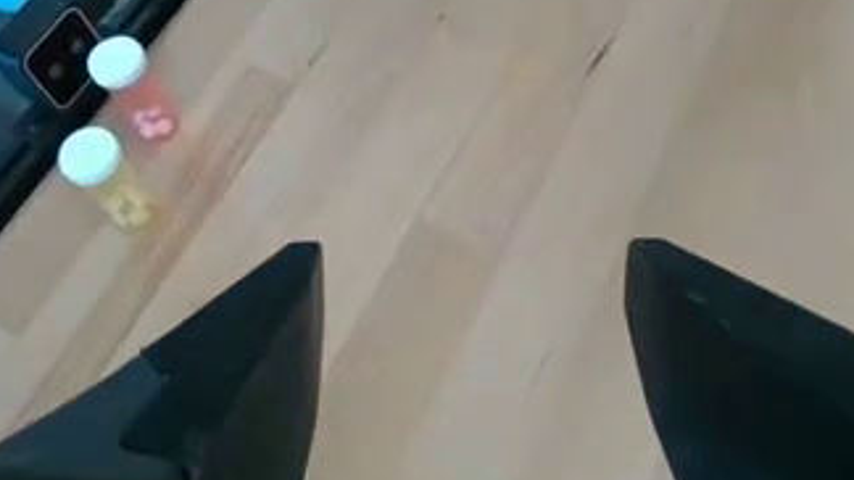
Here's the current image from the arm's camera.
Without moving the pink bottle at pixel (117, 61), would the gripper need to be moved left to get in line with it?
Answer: Yes
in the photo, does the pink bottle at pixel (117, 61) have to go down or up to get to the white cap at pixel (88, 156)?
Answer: down
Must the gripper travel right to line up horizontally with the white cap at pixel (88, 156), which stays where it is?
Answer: No
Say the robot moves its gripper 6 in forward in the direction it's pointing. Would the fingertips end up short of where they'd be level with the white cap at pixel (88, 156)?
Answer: Yes
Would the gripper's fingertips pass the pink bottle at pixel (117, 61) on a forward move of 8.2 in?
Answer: No
